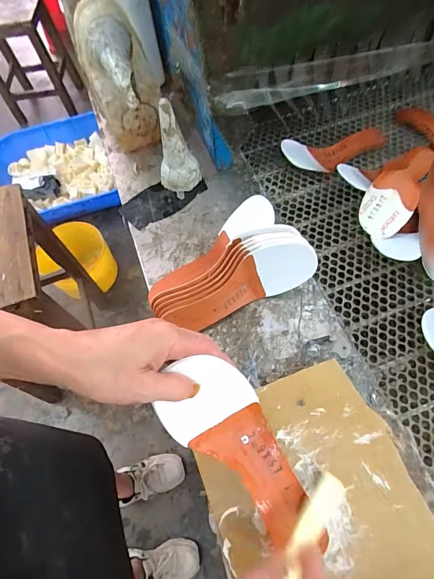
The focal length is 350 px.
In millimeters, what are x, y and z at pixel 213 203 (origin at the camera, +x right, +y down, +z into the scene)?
(-6, -148, 606)

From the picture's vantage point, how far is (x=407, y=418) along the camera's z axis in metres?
0.446

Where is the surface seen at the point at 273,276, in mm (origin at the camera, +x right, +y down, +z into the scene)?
(77, -18, 475)

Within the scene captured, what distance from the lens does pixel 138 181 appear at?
2.112 ft

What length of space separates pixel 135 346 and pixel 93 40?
20.46 inches

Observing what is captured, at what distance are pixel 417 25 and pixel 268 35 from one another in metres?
0.259

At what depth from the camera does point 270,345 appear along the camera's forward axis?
486 millimetres

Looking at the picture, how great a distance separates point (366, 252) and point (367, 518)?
0.363 m

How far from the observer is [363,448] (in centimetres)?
35.6

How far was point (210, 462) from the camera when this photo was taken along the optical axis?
0.358 metres

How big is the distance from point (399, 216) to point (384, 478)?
1.198 feet

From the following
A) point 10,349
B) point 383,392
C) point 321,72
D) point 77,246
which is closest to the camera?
point 10,349

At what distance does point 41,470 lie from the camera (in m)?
0.494

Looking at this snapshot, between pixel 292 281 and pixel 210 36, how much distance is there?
319 millimetres

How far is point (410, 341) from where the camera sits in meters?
0.488

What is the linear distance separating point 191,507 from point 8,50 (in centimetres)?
233.7

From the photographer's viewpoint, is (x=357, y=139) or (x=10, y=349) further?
(x=357, y=139)

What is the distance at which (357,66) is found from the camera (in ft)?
1.691

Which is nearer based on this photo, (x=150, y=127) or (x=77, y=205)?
(x=150, y=127)

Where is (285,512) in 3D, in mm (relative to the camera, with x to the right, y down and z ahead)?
(60, 196, 309)

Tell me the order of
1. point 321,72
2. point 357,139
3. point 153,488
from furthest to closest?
point 153,488 > point 357,139 > point 321,72

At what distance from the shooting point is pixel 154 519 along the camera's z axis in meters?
1.033

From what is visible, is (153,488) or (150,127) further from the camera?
(153,488)
